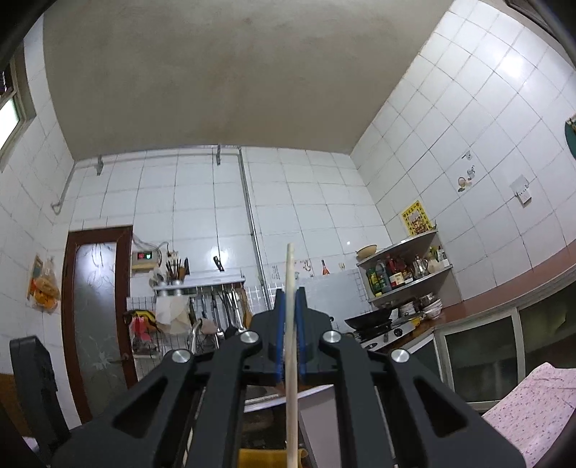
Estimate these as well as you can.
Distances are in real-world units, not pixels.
Operator: So how far is the point at column 153, row 82 from the point at column 156, row 189?
Robot: The distance is about 0.89 meters.
Operator: Nearer to camera: the point at column 122, row 312, or the wooden chopstick at column 291, row 346?
Robot: Should be the wooden chopstick at column 291, row 346.
Operator: Depth-wise, the point at column 136, row 172 or the point at column 196, row 308: which comes first?
Robot: That's the point at column 196, row 308.
Operator: At what distance from the camera does the point at column 156, row 189 appear?
Robot: 1.54 meters or so.
Operator: How far does the camera sit from the point at column 450, row 180?
Robot: Maybe 1.36 meters.
Operator: Camera distance of the point at column 434, row 100?
Robot: Roughly 1.31 meters.
Operator: Give the 3D distance separating the wooden chopstick at column 291, row 346 and the point at column 450, row 180.
Robot: My estimate is 1.86 meters.
